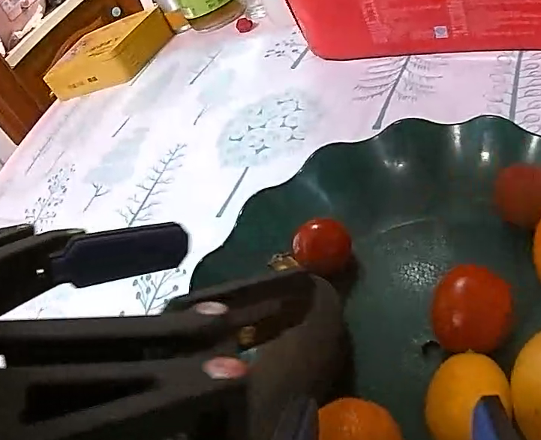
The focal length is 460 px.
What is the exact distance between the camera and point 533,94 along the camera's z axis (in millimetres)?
253

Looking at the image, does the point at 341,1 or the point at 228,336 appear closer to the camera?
the point at 228,336

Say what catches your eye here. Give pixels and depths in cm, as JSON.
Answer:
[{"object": "dark green scalloped plate", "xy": [431, 170], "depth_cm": 22.7}, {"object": "smaller tomato", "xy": [322, 245], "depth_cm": 21.1}, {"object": "dark red berry-like fruit", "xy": [526, 194], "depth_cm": 17.9}]

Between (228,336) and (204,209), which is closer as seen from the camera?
(228,336)

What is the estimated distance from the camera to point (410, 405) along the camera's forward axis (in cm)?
16.6

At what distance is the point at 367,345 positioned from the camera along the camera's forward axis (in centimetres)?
19.1

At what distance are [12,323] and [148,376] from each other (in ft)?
0.124

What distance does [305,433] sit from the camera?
0.324 ft

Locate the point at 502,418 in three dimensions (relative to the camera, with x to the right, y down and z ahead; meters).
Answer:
(0.054, 0.047, 0.092)

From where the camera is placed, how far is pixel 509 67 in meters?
0.278

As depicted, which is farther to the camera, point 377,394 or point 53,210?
point 53,210

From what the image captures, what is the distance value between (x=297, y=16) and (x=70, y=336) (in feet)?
1.033

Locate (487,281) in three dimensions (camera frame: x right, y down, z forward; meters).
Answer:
(0.080, 0.022, 0.156)

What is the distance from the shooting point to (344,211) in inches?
9.35

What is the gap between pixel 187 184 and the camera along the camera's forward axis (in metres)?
0.333

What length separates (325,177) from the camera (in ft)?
0.803

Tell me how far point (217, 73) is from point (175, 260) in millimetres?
291

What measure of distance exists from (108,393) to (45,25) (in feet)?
4.966
